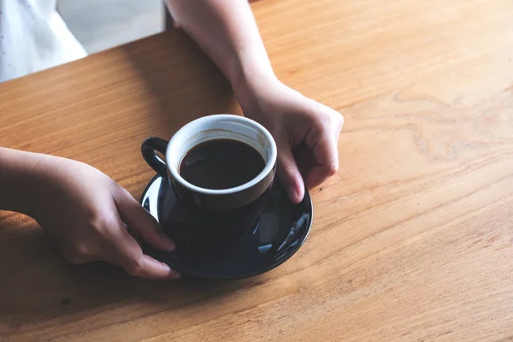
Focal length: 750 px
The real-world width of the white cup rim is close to 87 millimetres.
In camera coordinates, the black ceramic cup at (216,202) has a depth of 574 millimetres.
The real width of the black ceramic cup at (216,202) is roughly 90 millimetres.
